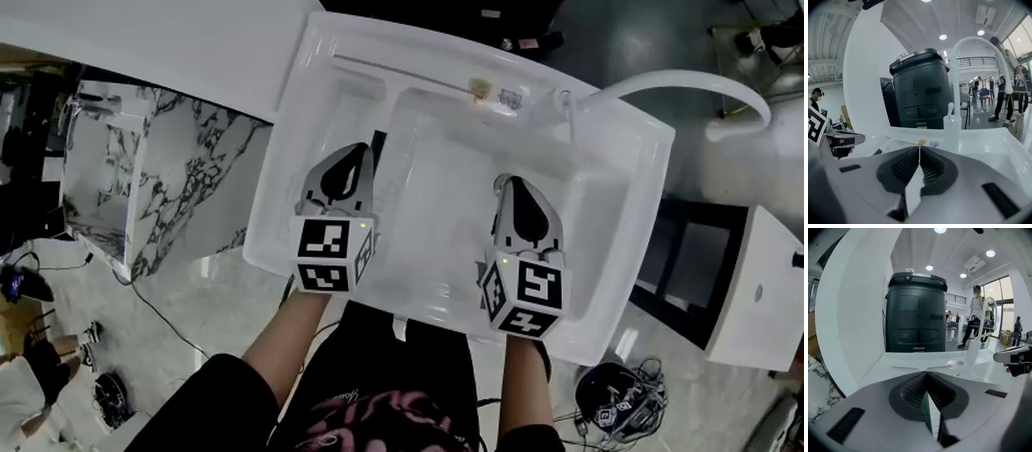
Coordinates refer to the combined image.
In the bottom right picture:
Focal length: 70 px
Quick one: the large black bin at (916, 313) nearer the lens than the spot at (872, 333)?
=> No.
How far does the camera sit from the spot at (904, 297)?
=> Around 43.3 centimeters.
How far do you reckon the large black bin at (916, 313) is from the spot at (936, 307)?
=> Around 17.1 centimeters.
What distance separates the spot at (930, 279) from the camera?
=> Around 37.3 centimeters.
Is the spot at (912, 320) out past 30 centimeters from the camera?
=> Yes.
